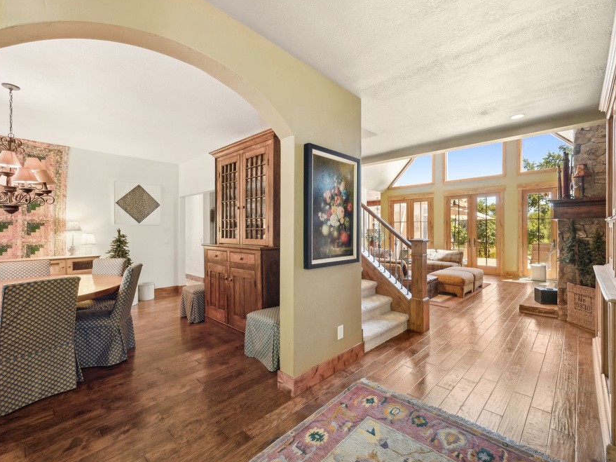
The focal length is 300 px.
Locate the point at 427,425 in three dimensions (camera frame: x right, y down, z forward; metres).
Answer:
(0.79, 1.28, 1.93)

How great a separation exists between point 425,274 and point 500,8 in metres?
2.74

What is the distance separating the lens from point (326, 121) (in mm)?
2636

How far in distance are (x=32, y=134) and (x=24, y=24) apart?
13.9ft

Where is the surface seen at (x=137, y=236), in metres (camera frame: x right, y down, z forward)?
(-3.23, 0.10, 5.71)

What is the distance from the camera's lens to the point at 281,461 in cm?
165

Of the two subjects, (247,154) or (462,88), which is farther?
(247,154)

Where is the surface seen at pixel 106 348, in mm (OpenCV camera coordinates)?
(-1912, 1109, 2869)

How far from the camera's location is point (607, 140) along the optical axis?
9.46ft

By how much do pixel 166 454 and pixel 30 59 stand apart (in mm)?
3058

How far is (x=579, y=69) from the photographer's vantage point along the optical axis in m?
2.49

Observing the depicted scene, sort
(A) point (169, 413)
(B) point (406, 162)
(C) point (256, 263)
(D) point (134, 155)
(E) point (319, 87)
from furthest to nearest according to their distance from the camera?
(B) point (406, 162)
(D) point (134, 155)
(C) point (256, 263)
(E) point (319, 87)
(A) point (169, 413)

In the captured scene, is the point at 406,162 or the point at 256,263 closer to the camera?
the point at 256,263

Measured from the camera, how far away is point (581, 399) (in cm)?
216

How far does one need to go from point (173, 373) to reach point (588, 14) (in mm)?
4137

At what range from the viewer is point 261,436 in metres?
1.87

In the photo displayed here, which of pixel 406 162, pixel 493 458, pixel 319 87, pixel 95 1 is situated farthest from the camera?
pixel 406 162

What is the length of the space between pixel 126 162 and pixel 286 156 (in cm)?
454

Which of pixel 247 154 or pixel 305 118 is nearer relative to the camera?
pixel 305 118

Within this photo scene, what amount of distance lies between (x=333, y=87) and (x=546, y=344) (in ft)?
11.6

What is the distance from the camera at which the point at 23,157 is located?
15.0 ft

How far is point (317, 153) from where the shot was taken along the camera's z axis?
8.11ft

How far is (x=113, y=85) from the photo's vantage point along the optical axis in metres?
2.82
